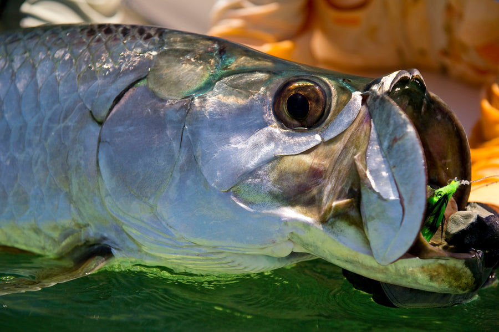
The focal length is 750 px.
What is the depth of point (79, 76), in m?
0.688
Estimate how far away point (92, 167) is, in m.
0.663
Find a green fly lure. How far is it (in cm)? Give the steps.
Pixel: (438, 208)
Endpoints: (423, 236), (454, 179)
Apparent size = sqrt((454 - 423)**2 + (236 - 179)**2) = 65 px
Physical size ~ 5.3 cm
Depth = focal length * physical size / apparent size = 750 * 5.3 / 65 = 61.2 cm
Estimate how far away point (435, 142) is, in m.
0.619
